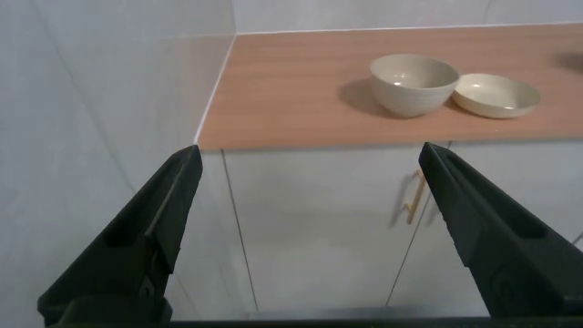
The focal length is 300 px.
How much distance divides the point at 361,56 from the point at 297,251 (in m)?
0.485

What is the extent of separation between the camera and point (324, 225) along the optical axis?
61.2 centimetres

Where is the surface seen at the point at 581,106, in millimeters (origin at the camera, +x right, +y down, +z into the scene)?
(525, -113, 531)

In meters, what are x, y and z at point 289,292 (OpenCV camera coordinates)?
(-0.003, 0.340, 0.820)

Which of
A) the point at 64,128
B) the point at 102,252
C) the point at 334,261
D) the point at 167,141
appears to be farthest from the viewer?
the point at 334,261

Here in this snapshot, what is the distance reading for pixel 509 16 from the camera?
889 mm

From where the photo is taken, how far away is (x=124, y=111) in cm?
26.2

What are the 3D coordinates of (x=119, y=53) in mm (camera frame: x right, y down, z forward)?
(-148, -100, 256)

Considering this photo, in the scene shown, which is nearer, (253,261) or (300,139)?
(300,139)

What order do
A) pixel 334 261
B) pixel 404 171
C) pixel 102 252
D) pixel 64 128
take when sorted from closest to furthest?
1. pixel 102 252
2. pixel 64 128
3. pixel 404 171
4. pixel 334 261

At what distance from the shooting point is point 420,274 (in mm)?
796

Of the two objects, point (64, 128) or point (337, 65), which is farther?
point (337, 65)

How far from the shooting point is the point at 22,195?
0.162 metres

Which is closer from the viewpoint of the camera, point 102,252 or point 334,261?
point 102,252

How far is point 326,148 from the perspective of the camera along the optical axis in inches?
18.47

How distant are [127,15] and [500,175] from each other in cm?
62.2

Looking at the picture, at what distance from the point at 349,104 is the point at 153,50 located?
32.8 cm

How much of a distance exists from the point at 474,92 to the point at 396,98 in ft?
0.693

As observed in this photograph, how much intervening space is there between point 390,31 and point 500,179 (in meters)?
0.548

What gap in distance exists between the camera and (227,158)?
47.0cm

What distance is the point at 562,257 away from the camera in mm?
70

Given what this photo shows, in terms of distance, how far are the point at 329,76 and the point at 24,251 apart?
0.572m

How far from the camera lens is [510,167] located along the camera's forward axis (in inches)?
20.90
